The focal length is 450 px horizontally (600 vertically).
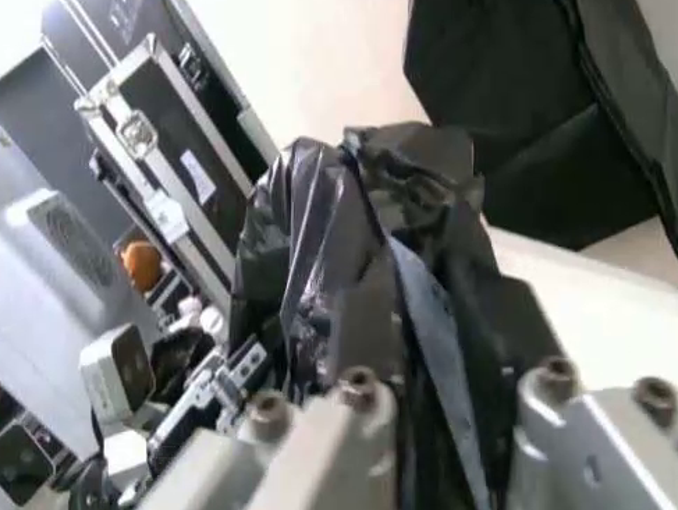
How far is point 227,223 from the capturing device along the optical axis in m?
1.285

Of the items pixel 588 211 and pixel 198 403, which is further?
pixel 588 211

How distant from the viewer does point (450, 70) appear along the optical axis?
0.446 metres

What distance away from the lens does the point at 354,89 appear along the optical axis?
0.642 meters

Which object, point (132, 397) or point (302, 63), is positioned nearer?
point (132, 397)

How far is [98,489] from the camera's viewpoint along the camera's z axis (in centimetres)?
31.5

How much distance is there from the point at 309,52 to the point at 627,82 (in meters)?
0.454

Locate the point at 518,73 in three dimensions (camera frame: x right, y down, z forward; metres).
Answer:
(0.174, -0.132, 0.429)

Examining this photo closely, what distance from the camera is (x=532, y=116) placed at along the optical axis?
0.440 meters

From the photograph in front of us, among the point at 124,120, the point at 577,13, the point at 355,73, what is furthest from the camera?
the point at 124,120

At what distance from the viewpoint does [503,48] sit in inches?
16.79

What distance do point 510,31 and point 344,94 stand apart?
0.286 metres

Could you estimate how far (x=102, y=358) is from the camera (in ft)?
1.010

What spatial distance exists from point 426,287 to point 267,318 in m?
0.194

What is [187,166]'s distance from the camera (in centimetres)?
122.2

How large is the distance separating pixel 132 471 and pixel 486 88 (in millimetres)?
394

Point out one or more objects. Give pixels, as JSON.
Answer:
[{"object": "trash bin", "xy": [631, 319]}]

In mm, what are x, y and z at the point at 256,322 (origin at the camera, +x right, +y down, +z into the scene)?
(-54, 34, 305)
